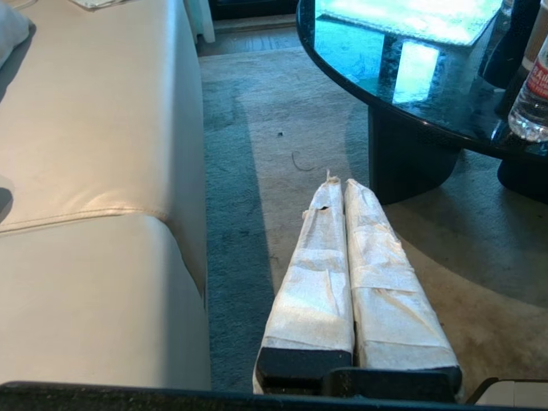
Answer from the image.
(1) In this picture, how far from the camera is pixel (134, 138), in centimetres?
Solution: Its depth is about 52.2 centimetres.
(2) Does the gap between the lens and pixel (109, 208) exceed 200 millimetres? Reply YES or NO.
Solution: YES
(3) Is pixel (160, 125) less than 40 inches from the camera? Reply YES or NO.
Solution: YES
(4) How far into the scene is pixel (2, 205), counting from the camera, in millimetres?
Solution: Looks like 452 millimetres.
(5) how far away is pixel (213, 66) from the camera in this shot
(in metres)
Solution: Looks like 1.497 metres.
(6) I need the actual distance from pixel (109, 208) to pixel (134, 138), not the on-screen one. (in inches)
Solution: Roughly 4.9 inches in a straight line.
